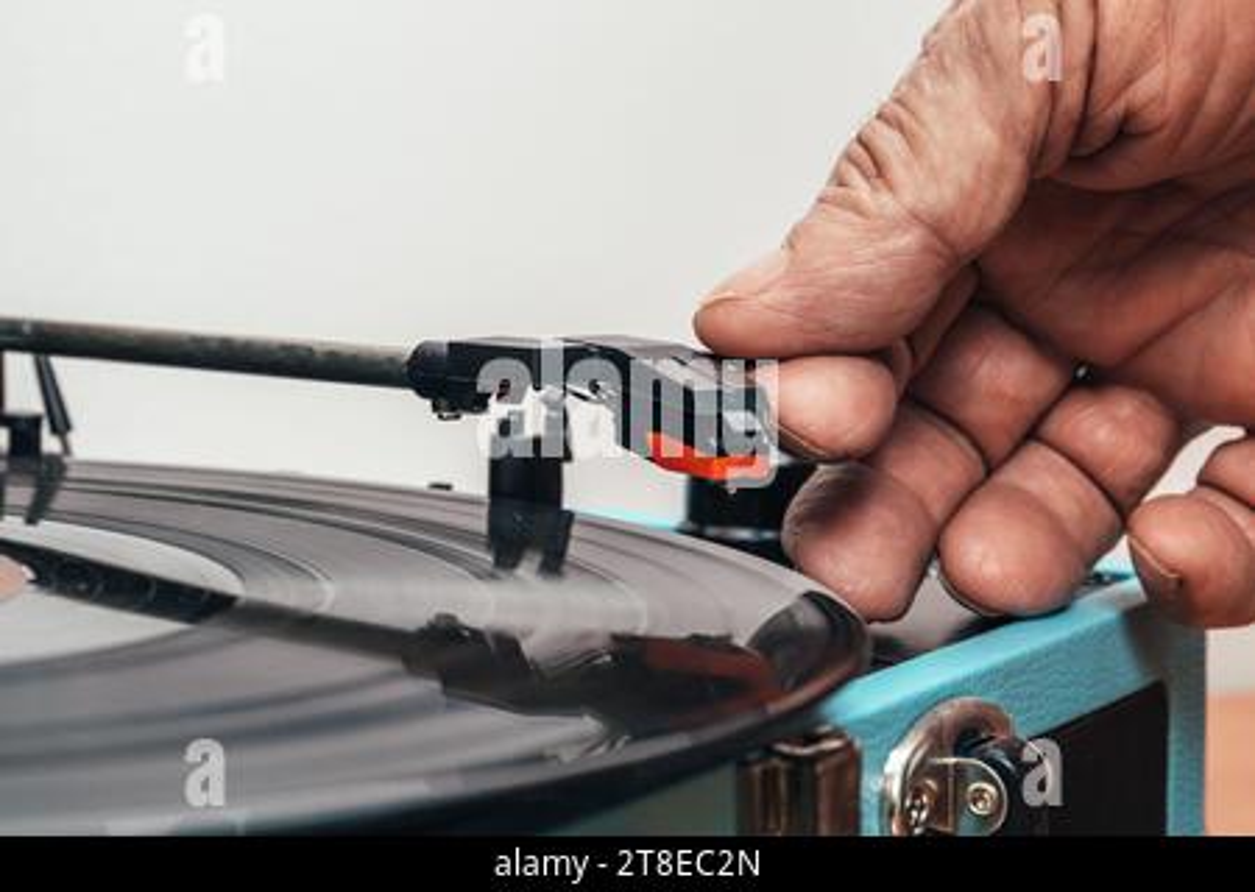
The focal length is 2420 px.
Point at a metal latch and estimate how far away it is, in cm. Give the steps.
Pixel: (946, 773)
Endpoints: (910, 834), (991, 703)
Size in pixels = sqrt((991 - 910)^2 + (834 - 703)^2) = 154 px
True size: about 2.5 cm
Depth = focal length * true size / size in pixels = 2420 * 2.5 / 154 = 39.3 cm
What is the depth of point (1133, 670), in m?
0.464
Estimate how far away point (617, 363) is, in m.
0.410
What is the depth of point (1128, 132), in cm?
48.4
